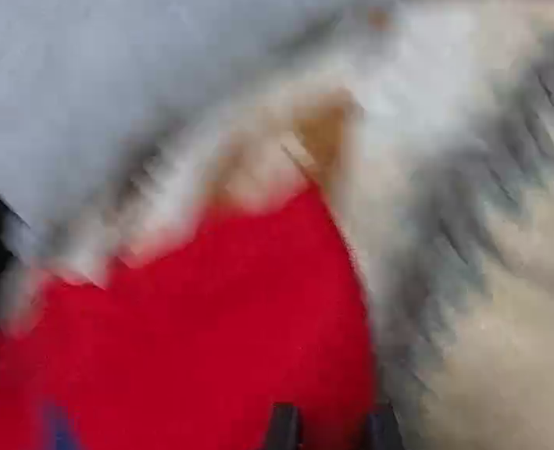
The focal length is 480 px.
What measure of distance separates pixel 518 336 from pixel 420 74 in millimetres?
156

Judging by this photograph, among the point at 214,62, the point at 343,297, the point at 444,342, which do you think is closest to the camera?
the point at 444,342

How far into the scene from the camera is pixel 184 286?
0.214 metres

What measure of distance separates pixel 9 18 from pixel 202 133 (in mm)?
197

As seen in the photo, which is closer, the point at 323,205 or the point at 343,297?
the point at 343,297

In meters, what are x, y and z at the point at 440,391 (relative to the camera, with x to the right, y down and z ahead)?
(0.047, 0.047, 0.127)

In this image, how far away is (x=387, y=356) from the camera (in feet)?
0.479

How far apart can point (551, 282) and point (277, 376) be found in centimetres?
9.0

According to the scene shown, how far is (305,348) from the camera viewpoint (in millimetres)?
150

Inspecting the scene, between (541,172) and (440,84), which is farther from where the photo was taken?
(440,84)

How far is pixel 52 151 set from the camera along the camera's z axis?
335 mm

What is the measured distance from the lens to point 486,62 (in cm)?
20.5

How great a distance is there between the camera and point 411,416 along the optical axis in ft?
0.415

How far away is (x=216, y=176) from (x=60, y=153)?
140 mm

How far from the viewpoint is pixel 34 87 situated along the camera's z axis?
32.6cm

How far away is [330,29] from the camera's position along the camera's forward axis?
13.08 inches

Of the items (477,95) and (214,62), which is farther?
(214,62)

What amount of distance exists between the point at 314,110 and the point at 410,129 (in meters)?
0.073

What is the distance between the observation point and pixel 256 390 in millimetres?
150

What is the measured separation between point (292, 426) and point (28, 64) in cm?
34.4

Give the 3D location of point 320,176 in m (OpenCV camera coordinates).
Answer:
(0.020, -0.023, 0.226)

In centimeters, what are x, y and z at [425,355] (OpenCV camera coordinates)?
(4.5, 3.9, 13.8)

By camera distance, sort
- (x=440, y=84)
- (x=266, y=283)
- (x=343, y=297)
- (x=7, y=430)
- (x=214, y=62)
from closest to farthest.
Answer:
(x=343, y=297) → (x=266, y=283) → (x=440, y=84) → (x=7, y=430) → (x=214, y=62)
